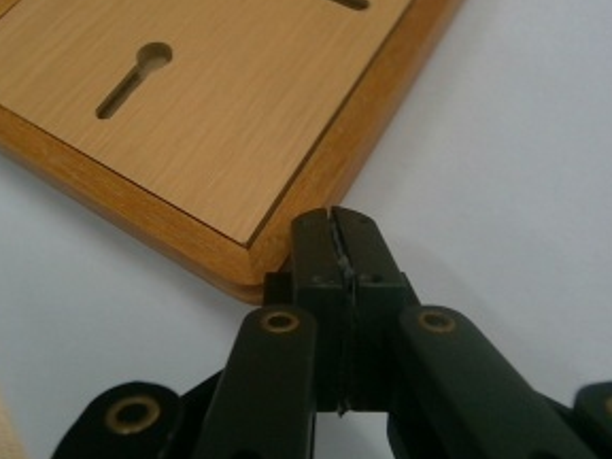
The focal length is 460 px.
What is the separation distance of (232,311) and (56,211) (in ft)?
0.20

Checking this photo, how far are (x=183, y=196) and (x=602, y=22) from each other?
0.494ft

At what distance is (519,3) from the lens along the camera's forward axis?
0.522ft

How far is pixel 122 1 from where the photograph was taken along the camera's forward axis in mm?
139

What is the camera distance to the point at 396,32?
0.429ft

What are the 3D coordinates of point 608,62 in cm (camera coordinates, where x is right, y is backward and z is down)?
(9.7, -14.9, -5.3)

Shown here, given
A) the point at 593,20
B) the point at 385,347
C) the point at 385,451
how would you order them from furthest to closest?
1. the point at 593,20
2. the point at 385,451
3. the point at 385,347

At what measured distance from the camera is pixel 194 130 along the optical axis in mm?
112

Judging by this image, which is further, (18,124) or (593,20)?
(593,20)

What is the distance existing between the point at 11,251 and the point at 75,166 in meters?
0.04

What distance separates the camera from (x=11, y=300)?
0.399 ft

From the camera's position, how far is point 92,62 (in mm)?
126

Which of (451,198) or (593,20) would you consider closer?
(451,198)

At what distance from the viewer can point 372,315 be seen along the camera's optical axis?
0.07 m

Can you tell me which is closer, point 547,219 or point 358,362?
point 358,362

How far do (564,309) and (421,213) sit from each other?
0.04 meters

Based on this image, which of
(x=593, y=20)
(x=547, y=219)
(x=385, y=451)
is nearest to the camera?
(x=385, y=451)

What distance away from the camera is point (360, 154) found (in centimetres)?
11.8

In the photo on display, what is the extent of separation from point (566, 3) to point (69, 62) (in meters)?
0.16

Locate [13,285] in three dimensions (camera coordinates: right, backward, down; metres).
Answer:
(-0.080, -0.123, 0.015)

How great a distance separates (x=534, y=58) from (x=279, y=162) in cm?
9.9

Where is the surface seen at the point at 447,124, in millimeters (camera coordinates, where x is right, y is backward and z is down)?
(43, -141, -32)

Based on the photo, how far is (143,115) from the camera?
0.377 ft
